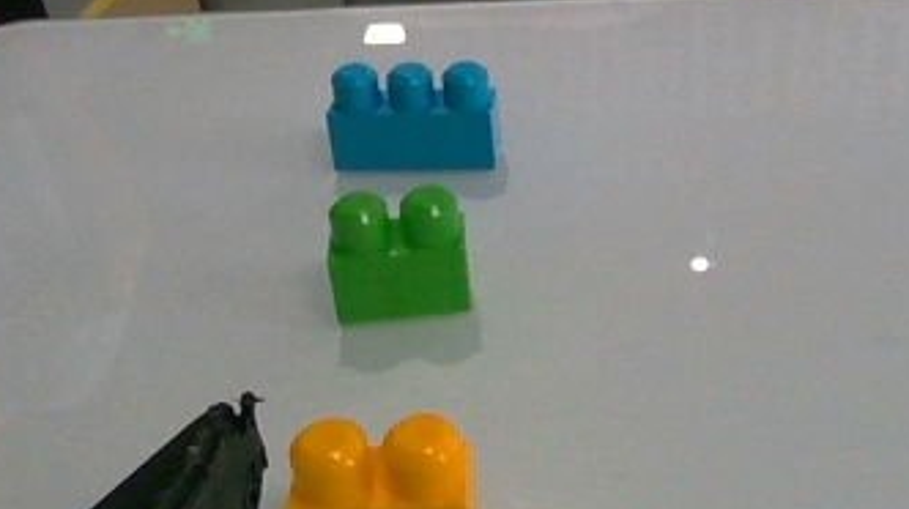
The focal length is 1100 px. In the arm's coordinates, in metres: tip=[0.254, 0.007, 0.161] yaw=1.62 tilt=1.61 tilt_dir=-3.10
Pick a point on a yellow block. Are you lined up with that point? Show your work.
Yellow block: at (381, 502)
Spot straight below the gripper: below the picture
Gap right in the picture ≈ -0.068 m
Gap up in the picture ≈ 0.192 m
Picture right, in the arm's axes = (cos(yaw), sin(yaw)) = (cos(1.62), sin(1.62)) = (-0.049, 0.999)
Picture up, in the arm's axes = (-sin(yaw), cos(yaw)) = (-0.999, -0.049)
Move = gap right × picture right + gap up × picture up = -0.068 × (-0.049, 0.999) + 0.192 × (-0.999, -0.049) = (-0.188, -0.077) m
Goal = tip + move = (0.254, 0.007) + (-0.188, -0.077) = (0.066, -0.070) m
Distance to move = √((-0.188)² + (-0.077)²) = 0.203 m
Lined up (within 0.02 m)? 0.203 ≥ 0.02, so no
